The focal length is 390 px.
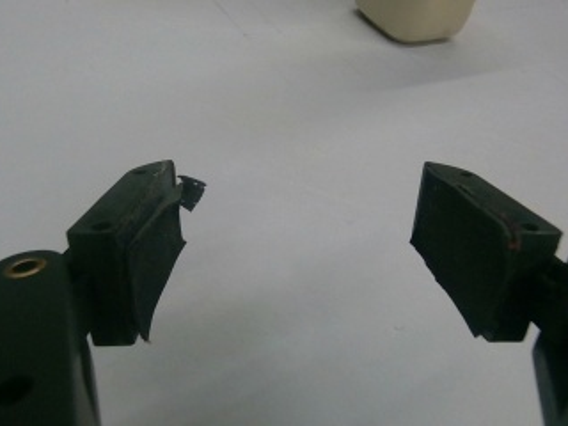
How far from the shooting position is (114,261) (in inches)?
2.91

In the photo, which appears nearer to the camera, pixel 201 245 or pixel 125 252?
pixel 125 252

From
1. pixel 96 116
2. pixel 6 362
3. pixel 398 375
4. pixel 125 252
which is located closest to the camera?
pixel 6 362

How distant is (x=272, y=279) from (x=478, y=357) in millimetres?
88

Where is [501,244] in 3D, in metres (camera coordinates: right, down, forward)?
(0.044, 0.006, 0.078)

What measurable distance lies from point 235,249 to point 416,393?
8.9 cm

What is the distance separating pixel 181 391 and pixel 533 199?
0.214 metres

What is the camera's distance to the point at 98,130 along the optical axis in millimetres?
196

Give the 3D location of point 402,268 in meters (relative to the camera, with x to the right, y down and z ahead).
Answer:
(0.053, 0.025, 0.174)

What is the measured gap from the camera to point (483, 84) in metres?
0.307

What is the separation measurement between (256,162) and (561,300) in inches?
6.03

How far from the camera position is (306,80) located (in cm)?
26.4

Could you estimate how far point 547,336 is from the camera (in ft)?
0.240

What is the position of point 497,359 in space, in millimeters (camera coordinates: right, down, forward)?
(86, 59, 154)

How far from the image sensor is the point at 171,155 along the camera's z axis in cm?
19.5

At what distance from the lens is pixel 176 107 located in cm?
22.0

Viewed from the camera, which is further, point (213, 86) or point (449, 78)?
point (449, 78)

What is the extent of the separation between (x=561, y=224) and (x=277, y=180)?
0.160m

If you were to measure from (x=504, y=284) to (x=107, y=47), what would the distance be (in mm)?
264

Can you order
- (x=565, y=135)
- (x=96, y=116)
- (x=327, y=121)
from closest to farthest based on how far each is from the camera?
1. (x=96, y=116)
2. (x=327, y=121)
3. (x=565, y=135)

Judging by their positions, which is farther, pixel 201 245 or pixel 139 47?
pixel 139 47

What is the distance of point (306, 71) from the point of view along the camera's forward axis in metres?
0.272

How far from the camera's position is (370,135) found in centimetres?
23.5
